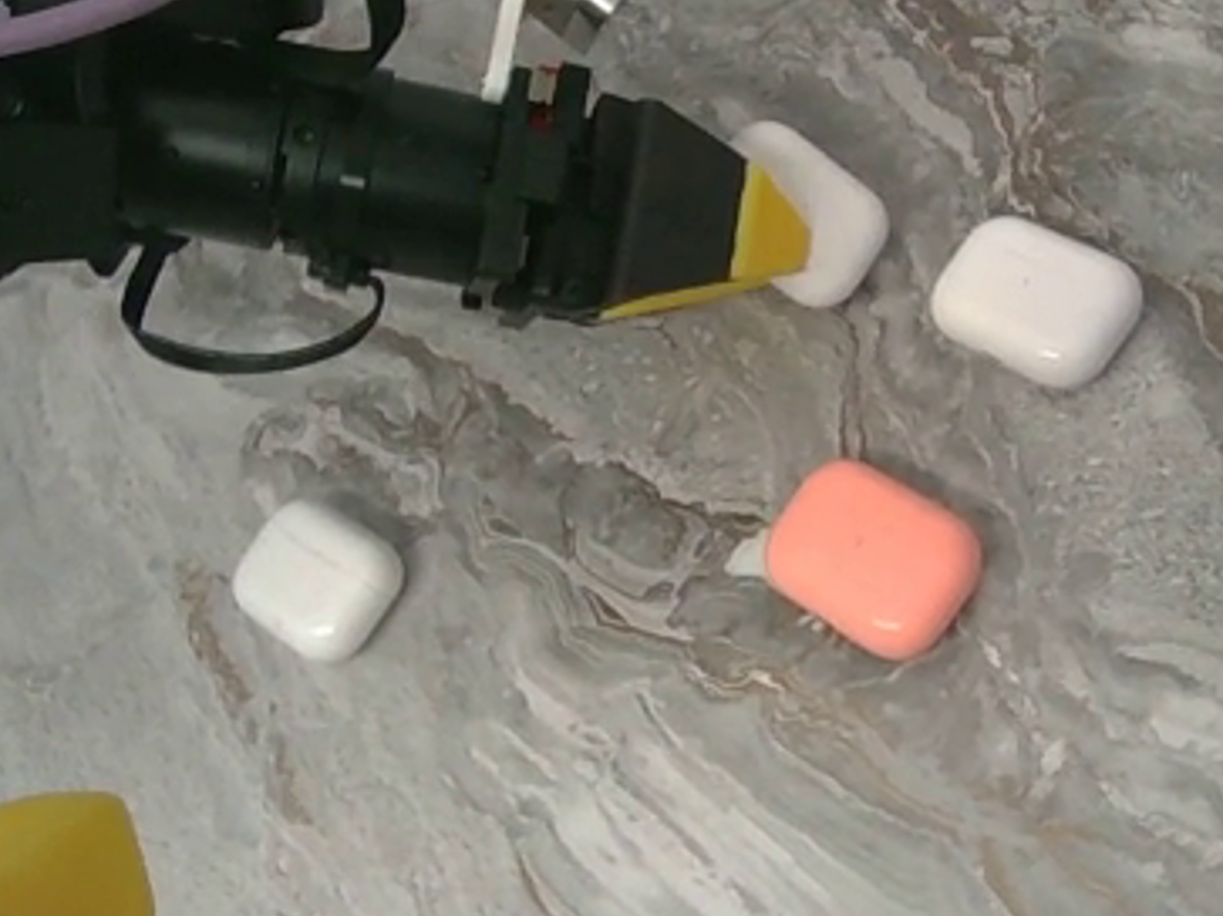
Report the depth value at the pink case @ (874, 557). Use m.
0.362 meters
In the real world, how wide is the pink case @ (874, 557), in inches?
2.3 inches
